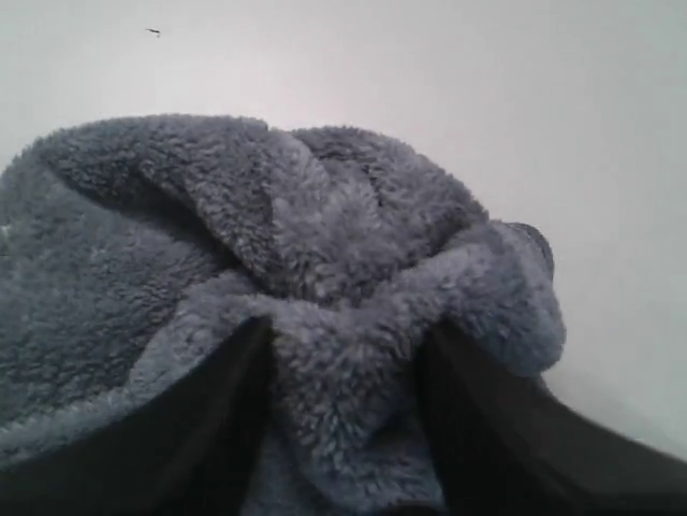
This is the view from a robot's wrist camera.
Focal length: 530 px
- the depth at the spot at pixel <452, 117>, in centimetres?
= 26.3
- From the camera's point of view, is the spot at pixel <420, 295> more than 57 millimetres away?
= Yes.
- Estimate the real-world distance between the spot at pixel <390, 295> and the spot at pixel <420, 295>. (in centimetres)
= 0.6
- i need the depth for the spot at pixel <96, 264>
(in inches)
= 5.2
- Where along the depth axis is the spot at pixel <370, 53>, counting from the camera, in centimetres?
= 26.9
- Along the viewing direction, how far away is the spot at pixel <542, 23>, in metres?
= 0.287
